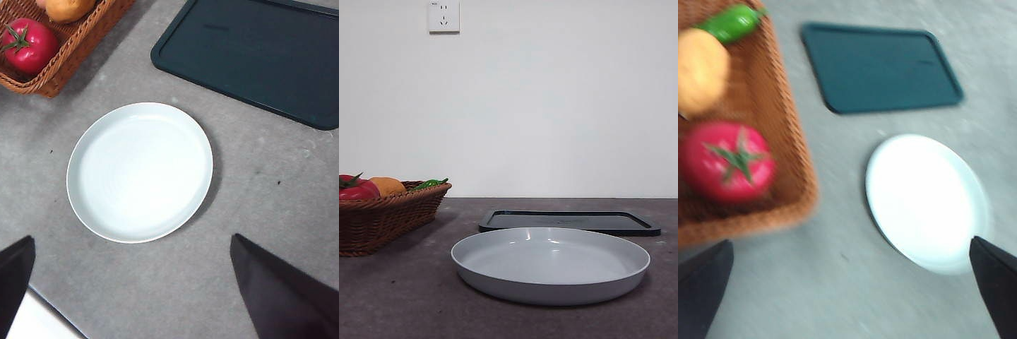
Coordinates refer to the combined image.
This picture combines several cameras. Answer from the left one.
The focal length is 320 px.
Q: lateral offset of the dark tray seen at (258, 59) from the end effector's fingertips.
right: 16.2 centimetres
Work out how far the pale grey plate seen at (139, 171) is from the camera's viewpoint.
around 40.4 centimetres
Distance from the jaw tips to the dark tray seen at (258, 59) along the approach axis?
around 33.4 centimetres
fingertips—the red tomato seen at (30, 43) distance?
around 41.7 centimetres
